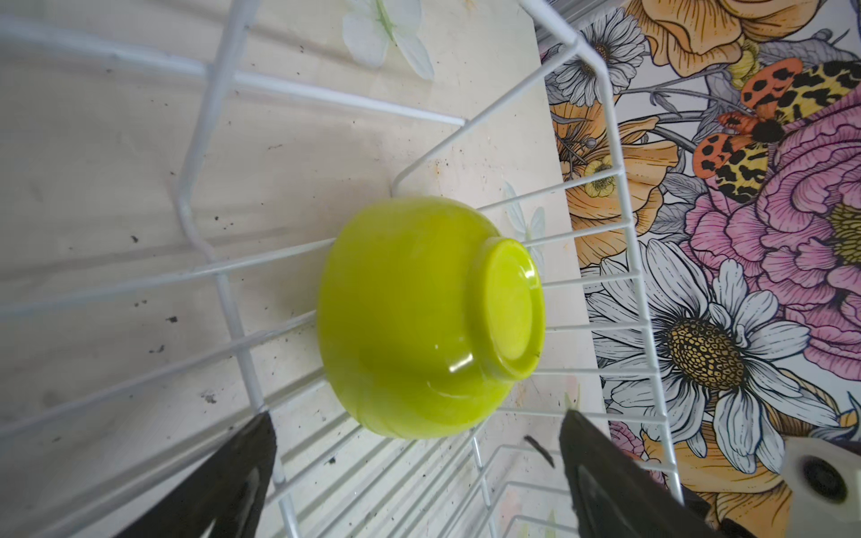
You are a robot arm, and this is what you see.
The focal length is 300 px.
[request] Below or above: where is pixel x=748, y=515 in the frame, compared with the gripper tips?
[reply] Below.
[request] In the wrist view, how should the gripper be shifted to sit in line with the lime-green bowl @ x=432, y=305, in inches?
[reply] 0.2 inches right; 1.1 inches up.
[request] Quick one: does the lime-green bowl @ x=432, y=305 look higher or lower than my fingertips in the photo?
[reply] Higher.
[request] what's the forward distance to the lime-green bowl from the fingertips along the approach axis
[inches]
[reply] 0.9 inches.
